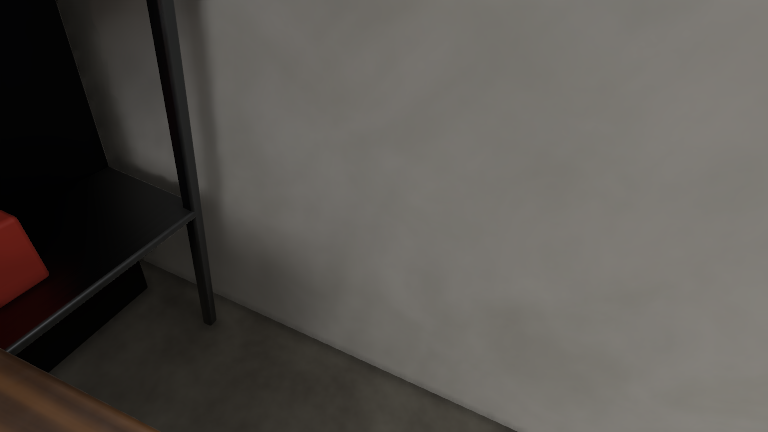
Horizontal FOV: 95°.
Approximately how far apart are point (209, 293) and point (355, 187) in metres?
0.747

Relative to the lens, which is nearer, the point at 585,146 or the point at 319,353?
the point at 585,146

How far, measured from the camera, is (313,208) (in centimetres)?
105.4

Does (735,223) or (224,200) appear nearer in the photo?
(735,223)

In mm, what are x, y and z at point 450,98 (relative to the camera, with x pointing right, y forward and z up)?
(140, 745, 248)

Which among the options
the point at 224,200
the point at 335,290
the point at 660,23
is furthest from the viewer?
the point at 335,290

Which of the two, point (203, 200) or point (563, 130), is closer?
point (563, 130)

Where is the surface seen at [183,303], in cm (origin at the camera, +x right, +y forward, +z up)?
(-82.9, 145.9, -36.2)

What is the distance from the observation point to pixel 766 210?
673mm

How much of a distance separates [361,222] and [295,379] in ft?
2.383

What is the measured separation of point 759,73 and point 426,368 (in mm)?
1197

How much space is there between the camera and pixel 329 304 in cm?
130.3

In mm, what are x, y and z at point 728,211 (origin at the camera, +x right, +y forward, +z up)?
(678, 695, 9)

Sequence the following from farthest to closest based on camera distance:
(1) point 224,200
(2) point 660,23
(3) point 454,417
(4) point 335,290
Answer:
(3) point 454,417 → (4) point 335,290 → (1) point 224,200 → (2) point 660,23

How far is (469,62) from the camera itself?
0.694 metres

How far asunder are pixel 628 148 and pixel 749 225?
0.287 m

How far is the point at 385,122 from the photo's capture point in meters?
0.823

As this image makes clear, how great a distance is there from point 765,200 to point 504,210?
467 millimetres

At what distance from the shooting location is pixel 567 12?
602 millimetres

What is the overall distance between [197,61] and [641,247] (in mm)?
1154

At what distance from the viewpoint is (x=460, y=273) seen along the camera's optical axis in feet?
3.318

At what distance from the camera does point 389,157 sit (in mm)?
872

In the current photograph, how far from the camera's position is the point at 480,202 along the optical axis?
861 millimetres
